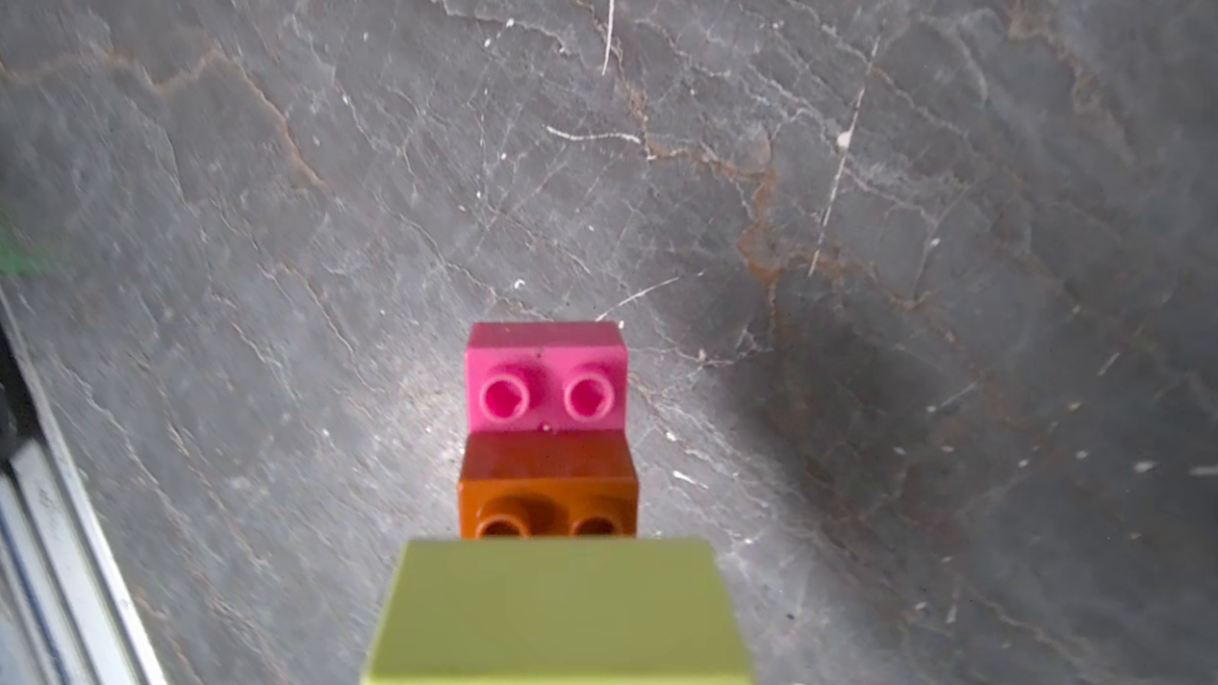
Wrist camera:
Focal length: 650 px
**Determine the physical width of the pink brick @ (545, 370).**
2.0 centimeters

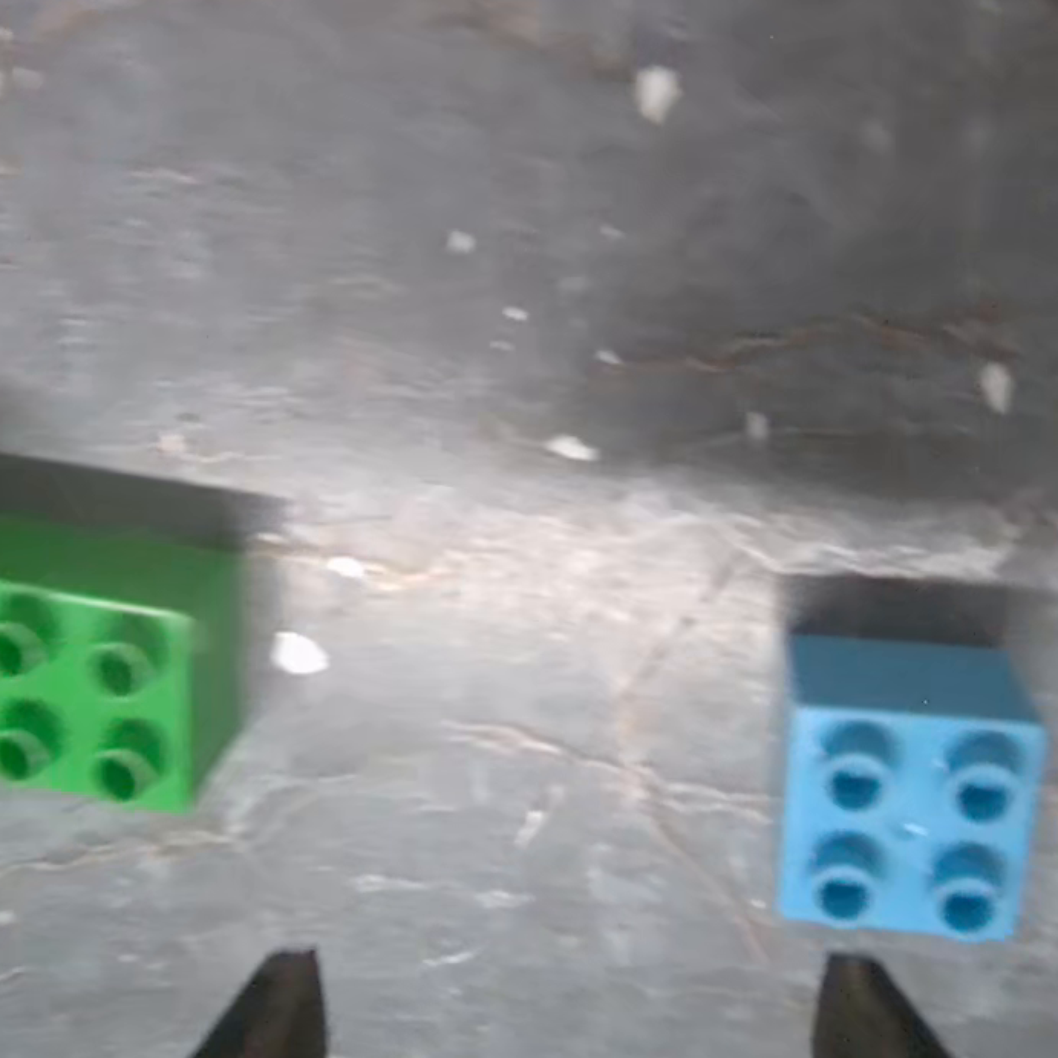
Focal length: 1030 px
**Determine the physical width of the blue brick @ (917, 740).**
3.1 centimeters

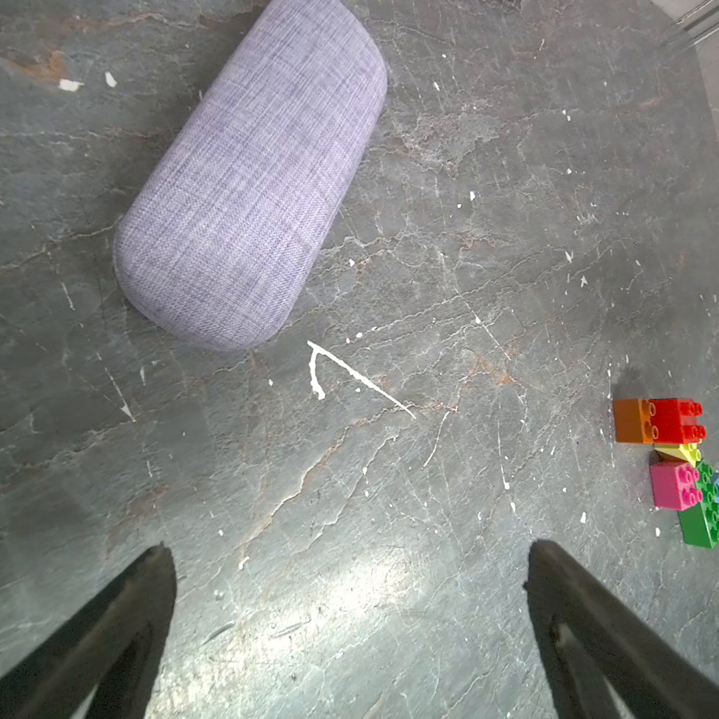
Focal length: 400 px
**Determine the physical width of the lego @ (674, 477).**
3.6 centimeters

